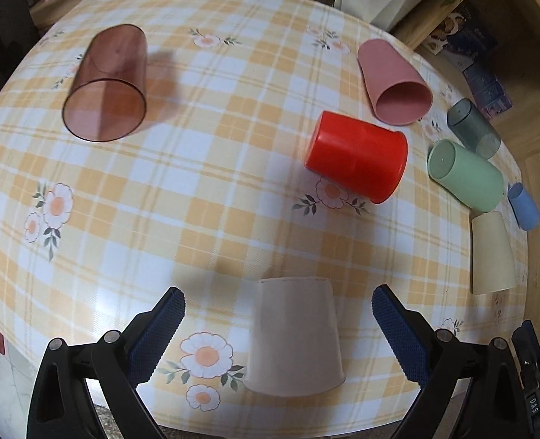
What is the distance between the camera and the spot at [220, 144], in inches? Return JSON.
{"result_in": 7.0}
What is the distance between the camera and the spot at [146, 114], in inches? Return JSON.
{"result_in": 6.7}
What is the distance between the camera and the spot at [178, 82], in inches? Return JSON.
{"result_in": 7.2}
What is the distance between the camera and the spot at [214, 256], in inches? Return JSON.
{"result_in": 6.3}
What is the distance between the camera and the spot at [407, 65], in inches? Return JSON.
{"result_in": 6.9}
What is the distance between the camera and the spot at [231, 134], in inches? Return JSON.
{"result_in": 7.2}
